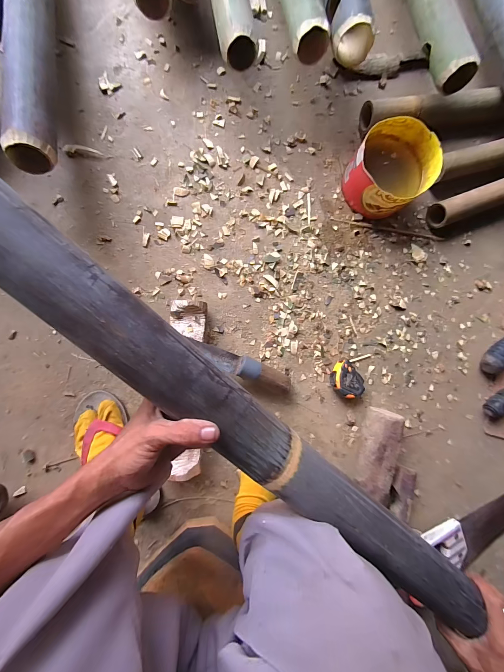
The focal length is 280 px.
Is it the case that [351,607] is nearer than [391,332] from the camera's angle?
Yes

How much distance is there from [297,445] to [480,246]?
2.133 feet

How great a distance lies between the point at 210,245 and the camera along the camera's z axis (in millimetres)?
559

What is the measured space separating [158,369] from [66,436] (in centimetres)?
41.7

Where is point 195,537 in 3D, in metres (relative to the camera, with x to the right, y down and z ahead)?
(-0.097, 0.346, 0.487)

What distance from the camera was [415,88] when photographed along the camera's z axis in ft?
2.00

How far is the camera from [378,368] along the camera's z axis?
23.25 inches

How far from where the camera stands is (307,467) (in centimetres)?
28.0

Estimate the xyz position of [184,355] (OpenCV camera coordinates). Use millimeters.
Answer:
(-59, 17, 247)

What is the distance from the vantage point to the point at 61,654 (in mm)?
152

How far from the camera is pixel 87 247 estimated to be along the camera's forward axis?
0.52 meters

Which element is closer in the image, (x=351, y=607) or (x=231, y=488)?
(x=351, y=607)

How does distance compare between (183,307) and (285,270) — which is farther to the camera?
(285,270)

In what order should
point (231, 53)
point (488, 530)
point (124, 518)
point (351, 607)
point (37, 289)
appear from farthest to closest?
point (488, 530)
point (231, 53)
point (124, 518)
point (37, 289)
point (351, 607)

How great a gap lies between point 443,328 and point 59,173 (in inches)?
32.27

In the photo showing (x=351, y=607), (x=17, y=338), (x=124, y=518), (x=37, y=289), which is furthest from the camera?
(x=17, y=338)

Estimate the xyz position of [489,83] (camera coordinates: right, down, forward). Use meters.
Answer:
(0.530, -0.564, 0.632)

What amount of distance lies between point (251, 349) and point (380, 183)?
46.7 centimetres

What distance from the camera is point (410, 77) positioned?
2.042 ft

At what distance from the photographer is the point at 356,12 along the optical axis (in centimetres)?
43.3

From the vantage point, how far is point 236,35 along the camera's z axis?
42.6cm

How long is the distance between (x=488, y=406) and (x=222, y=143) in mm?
756

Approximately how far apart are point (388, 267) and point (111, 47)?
68.6 centimetres
